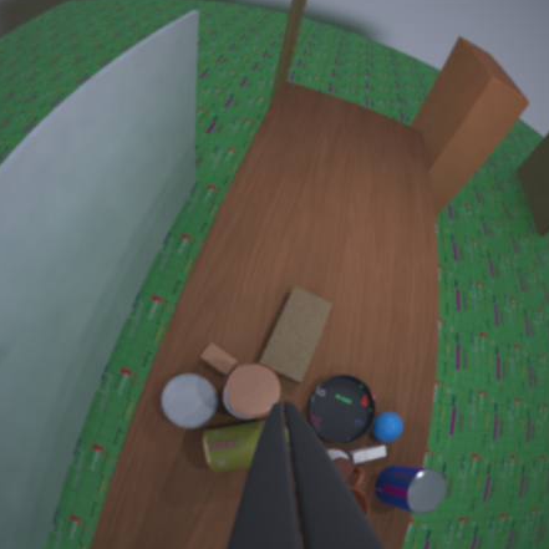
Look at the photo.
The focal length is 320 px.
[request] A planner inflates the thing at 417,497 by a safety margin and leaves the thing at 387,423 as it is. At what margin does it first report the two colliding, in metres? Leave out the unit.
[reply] 0.049
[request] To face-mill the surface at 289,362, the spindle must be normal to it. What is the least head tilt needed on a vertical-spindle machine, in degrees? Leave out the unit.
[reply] 0
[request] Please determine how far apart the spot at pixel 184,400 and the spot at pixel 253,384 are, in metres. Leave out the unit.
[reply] 0.121
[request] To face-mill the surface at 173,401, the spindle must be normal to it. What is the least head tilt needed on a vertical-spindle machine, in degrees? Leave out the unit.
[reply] 0
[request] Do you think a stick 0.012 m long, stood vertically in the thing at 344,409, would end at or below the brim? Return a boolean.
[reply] true
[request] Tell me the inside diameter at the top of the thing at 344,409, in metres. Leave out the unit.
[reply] 0.115
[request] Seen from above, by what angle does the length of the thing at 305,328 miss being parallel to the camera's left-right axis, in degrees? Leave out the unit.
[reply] 67
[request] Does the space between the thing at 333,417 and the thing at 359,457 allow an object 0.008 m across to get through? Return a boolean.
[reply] true
